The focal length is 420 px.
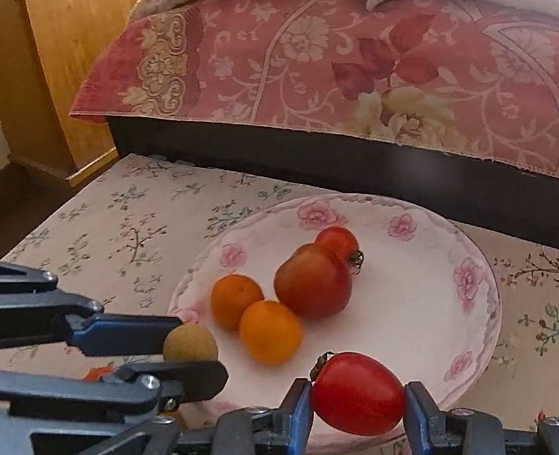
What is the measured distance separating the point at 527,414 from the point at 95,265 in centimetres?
33.1

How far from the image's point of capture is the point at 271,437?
93mm

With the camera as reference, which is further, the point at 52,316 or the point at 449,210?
the point at 449,210

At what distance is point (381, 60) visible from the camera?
0.947 feet

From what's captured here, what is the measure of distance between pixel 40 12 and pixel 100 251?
596 millimetres

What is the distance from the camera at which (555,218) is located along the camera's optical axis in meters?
0.251

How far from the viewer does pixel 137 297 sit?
301 millimetres

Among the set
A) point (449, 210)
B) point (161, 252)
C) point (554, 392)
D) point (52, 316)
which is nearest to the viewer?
point (52, 316)

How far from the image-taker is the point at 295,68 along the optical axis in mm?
331

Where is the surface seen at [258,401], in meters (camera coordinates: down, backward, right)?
(0.088, -0.208, -0.012)

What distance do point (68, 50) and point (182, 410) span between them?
768mm

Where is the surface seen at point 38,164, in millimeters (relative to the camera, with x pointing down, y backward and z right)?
(-173, -935, -596)

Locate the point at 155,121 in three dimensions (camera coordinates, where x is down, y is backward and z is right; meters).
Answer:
(-0.116, -0.444, -0.136)

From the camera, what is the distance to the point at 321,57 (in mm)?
314

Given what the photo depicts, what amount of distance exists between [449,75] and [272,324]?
0.198m

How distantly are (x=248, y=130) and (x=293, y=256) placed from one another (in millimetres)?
180

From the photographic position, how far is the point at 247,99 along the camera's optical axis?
0.369 metres

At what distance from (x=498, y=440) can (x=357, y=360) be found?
0.208ft

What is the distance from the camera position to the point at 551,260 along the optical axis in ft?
0.816

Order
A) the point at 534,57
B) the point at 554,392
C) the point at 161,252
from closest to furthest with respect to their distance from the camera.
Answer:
the point at 554,392, the point at 534,57, the point at 161,252

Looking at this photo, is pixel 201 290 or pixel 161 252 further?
pixel 161 252

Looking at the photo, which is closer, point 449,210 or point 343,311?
point 343,311

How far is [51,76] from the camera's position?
0.713m
